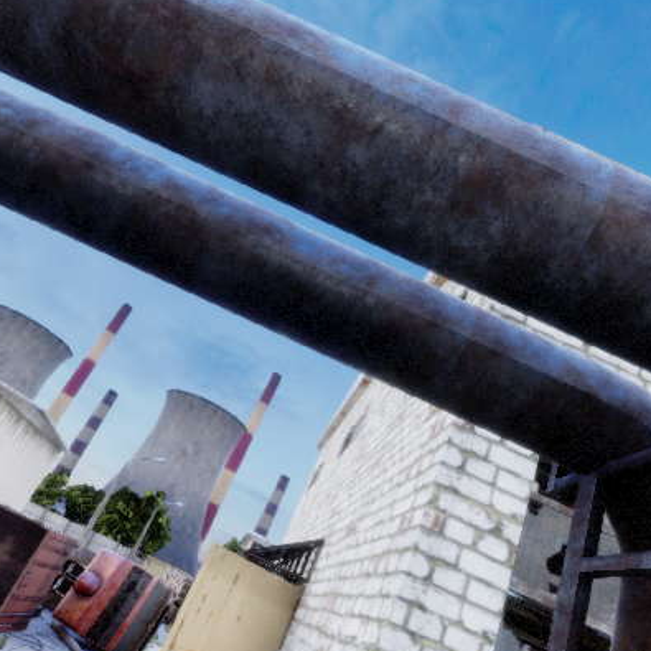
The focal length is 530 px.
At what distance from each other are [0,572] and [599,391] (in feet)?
70.7

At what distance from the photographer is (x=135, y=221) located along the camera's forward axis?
2661 mm

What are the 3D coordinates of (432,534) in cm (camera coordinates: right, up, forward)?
(115, -226, 551)

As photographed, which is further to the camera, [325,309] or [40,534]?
[40,534]

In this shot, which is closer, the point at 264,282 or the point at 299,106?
the point at 299,106

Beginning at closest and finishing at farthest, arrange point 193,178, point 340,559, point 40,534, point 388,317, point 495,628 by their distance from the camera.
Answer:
point 388,317, point 193,178, point 495,628, point 340,559, point 40,534

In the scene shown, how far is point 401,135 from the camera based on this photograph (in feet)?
5.67

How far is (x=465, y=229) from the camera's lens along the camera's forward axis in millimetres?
1777

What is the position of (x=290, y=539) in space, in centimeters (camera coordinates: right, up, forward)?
(-129, -799, 1892)

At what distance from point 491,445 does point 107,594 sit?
57.2 ft

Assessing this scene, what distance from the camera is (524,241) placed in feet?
5.74

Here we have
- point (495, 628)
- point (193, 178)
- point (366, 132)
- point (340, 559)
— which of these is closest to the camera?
point (366, 132)

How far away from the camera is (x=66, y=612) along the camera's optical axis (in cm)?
1779

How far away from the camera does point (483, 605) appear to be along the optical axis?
5268mm

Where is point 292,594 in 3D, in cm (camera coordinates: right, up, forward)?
(-70, -568, 1064)

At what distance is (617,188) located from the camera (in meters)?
1.75

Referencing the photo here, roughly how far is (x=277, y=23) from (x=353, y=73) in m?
0.30

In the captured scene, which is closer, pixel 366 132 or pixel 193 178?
pixel 366 132

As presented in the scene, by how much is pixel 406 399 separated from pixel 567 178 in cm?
822

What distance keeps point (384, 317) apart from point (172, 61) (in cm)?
141

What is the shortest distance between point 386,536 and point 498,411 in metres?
4.56

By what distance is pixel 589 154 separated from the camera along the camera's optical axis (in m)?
1.84

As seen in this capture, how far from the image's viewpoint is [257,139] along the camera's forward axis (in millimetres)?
1804
